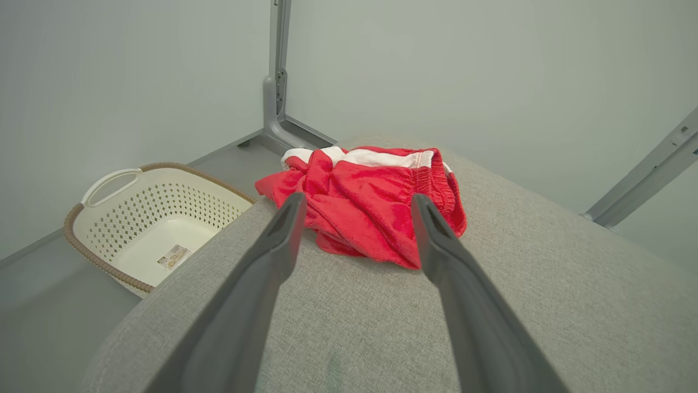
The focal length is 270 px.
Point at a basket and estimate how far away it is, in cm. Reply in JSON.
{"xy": [137, 231], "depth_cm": 57.0}
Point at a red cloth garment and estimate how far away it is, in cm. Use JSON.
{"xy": [360, 183], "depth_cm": 27.7}
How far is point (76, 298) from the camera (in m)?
0.463
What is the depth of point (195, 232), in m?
0.651
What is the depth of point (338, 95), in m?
0.837
